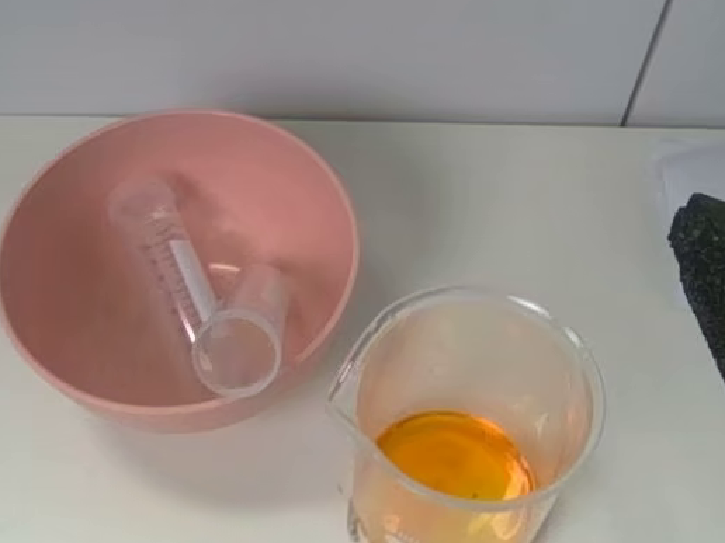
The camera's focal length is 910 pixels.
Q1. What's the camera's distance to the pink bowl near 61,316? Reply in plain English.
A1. From where the picture was taken, the pink bowl near 61,316 is about 39.0 centimetres away.

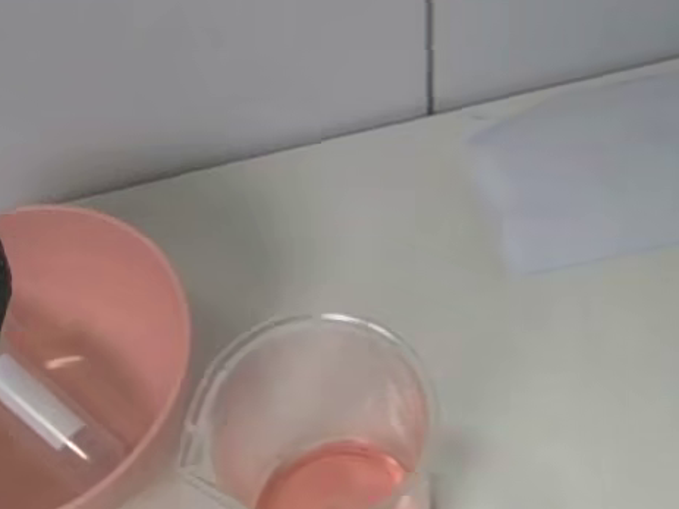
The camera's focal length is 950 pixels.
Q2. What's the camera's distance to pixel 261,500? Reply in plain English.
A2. From where the picture was taken, pixel 261,500 is about 40.2 centimetres away.

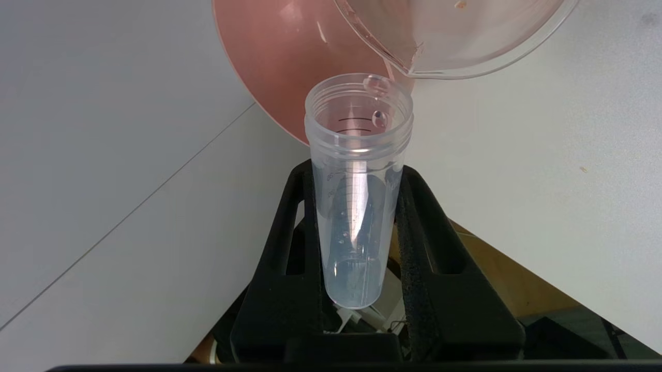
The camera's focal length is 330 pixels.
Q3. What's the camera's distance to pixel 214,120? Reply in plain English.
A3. From where the picture was taken, pixel 214,120 is about 39.5 centimetres away.

